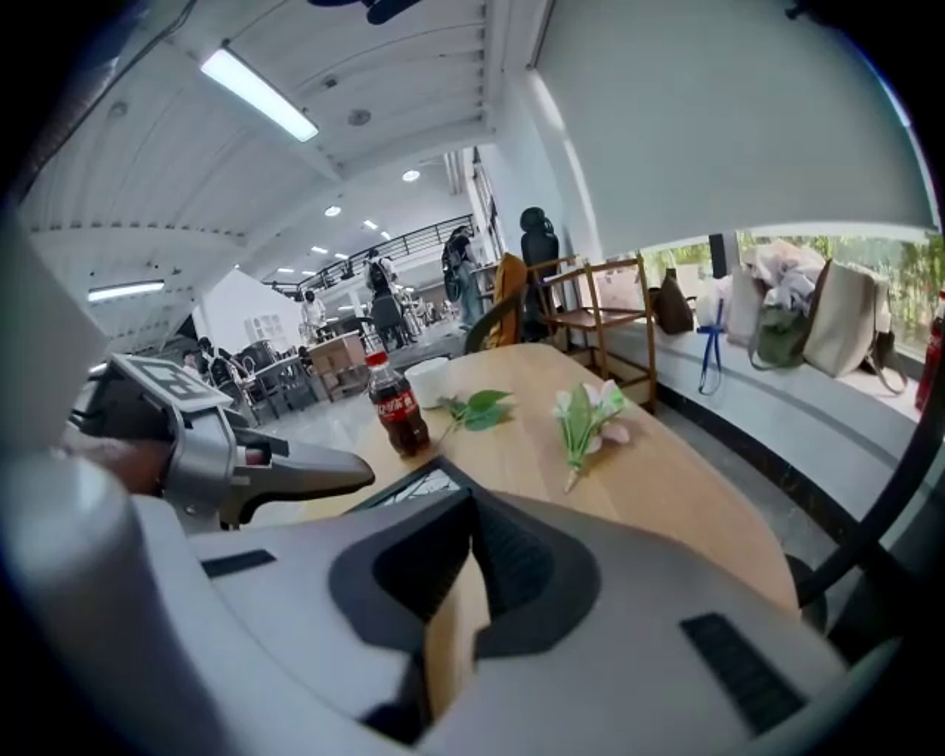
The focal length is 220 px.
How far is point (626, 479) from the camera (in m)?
0.185
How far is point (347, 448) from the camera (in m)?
1.404
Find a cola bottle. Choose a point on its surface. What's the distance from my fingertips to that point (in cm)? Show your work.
Where the fingertips would meet: at (462, 486), depth ≈ 10.7 cm
Cola bottle: at (389, 390), depth ≈ 28.8 cm
Ahead = object depth - fingertip depth = 28.8 - 10.7 = 18.1 cm
Right of the fingertips ≈ -10.9 cm
Down from the fingertips ≈ -4.0 cm
Total distance = √(ahead² + right² + down²) = √(18.1² + (-10.9)² + (-4.0)²) = 21.5 cm
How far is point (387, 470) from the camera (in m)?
0.301
